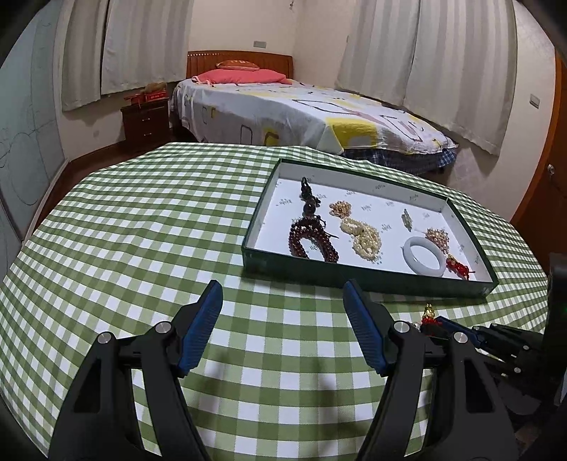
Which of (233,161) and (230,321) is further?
(233,161)

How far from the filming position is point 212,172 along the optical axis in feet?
1.193

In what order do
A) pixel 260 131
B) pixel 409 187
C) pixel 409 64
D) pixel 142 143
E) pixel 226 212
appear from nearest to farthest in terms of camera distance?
1. pixel 226 212
2. pixel 409 187
3. pixel 260 131
4. pixel 409 64
5. pixel 142 143

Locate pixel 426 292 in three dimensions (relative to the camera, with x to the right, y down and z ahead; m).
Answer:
(0.157, 0.070, 0.196)

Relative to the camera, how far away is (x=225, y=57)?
1787mm

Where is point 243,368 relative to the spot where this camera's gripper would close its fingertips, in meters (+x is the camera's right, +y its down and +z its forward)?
(-0.030, 0.071, 0.008)

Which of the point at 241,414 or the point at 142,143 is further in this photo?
the point at 142,143

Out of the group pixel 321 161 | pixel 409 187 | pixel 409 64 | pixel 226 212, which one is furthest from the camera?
pixel 409 64

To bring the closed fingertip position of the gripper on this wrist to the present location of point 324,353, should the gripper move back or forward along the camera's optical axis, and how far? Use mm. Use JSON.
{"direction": "forward", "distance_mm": 24}

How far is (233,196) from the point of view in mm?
311

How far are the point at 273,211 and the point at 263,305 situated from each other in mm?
137

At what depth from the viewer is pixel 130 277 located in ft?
0.598

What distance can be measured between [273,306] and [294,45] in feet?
10.271

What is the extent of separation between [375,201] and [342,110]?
546mm

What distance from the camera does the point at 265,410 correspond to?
0.378ft

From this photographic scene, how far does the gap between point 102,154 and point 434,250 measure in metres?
2.610

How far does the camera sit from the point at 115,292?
0.165 meters

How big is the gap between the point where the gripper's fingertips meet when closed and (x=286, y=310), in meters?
0.065

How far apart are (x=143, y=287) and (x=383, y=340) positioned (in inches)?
8.17

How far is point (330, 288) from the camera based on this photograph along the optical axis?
0.676ft

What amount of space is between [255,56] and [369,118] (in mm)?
2164

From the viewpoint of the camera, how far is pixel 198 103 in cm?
120.8

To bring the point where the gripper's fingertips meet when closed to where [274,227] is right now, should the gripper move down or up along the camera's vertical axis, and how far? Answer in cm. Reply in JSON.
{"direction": "up", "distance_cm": 3.6}

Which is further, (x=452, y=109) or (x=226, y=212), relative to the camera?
(x=452, y=109)

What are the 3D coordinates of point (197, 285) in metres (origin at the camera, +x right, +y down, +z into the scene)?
(-0.082, 0.054, 0.191)

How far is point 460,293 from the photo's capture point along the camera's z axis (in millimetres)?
191

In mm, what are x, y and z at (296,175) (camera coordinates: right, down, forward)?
(22, -90, 357)
